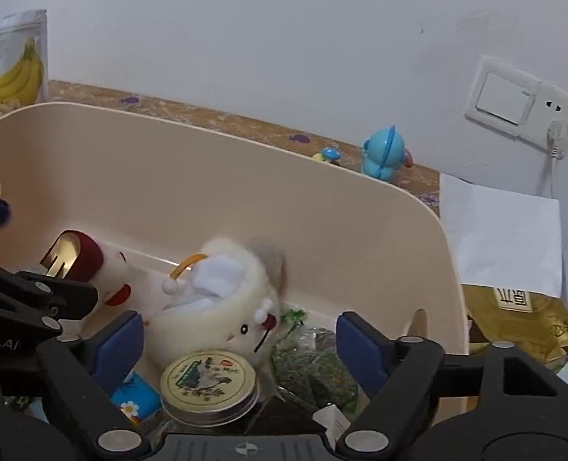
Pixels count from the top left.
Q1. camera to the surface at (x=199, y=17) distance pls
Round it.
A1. 50 cm

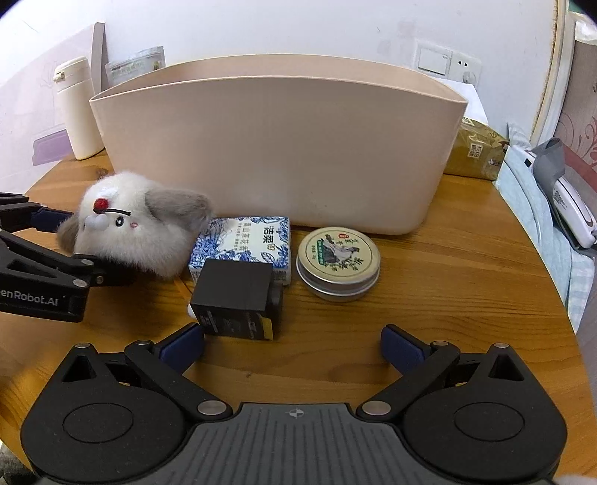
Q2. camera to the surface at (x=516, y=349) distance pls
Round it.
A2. 14 cm

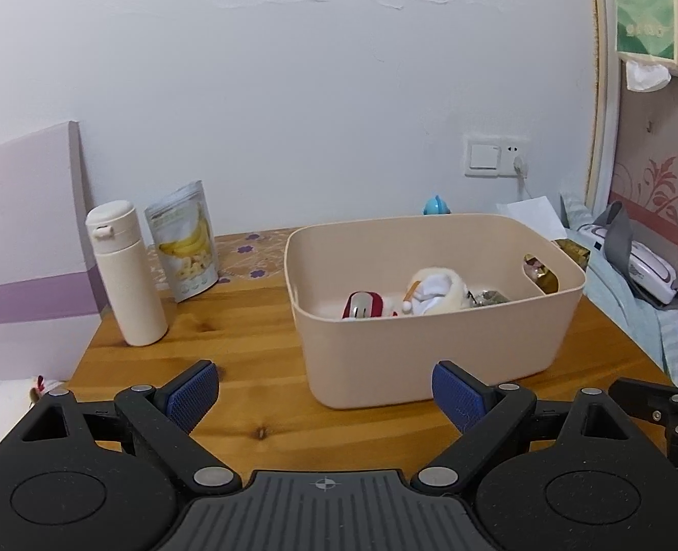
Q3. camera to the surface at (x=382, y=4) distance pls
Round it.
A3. 58 cm

